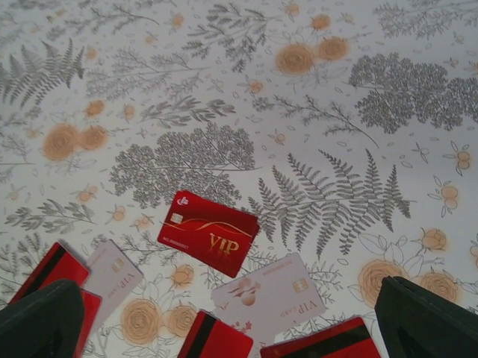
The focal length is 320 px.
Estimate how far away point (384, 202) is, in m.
0.283
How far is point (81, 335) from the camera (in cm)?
29.4
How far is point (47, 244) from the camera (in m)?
0.332
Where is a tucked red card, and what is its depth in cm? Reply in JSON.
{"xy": [208, 229], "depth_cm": 30.3}
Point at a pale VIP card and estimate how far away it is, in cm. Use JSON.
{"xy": [267, 301], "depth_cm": 27.6}
